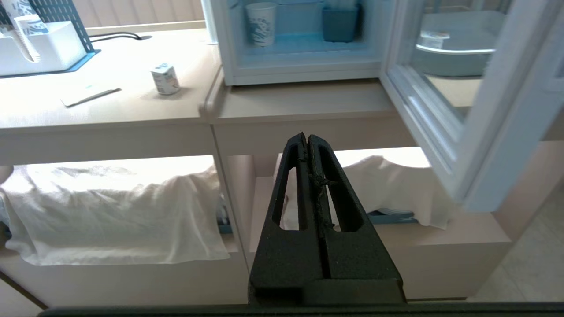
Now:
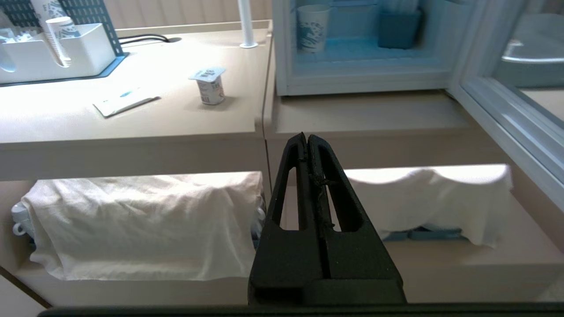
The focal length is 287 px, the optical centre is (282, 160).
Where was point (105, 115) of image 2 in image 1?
[66, 105]
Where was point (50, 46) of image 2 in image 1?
[21, 42]
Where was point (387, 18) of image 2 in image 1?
[328, 14]
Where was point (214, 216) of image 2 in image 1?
[180, 202]
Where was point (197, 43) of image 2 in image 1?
[166, 40]
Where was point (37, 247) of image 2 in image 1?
[12, 235]
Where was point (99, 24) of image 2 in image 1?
[69, 22]
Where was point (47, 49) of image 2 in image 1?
[17, 45]
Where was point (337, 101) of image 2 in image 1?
[280, 90]
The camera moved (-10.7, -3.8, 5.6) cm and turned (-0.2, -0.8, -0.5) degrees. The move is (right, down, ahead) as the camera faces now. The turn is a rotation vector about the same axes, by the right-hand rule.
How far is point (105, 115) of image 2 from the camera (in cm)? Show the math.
In image 1: (66, 105)
Lens distortion: small
With the camera's turn undone = (66, 105) rotated by (0.2, 0.8, 0.5) degrees = (73, 103)
Parallax in x = 73 − 105 = -32 px
Pixels from centre = 73 − 282 = -209 px
Depth = (focal length × move right − pixels from centre × move ahead) ÷ parallax = (287 × (-10.7) − (-209) × 5.6) ÷ (-32) = (-3070.9 − (-1170.4)) ÷ (-32) = -1900.5 ÷ (-32) = 59.4 cm
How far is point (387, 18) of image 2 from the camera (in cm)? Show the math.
In image 1: (328, 14)
Lens distortion: small
With the camera's turn undone = (328, 14) rotated by (0.2, 0.8, 0.5) degrees = (333, 13)
Parallax in x = 333 − 387 = -54 px
Pixels from centre = 333 − 282 = 51 px
Depth = (focal length × move right − pixels from centre × move ahead) ÷ parallax = (287 × (-10.7) − 51 × 5.6) ÷ (-54) = (-3070.9 − 285.6) ÷ (-54) = -3356.5 ÷ (-54) = 62.2 cm
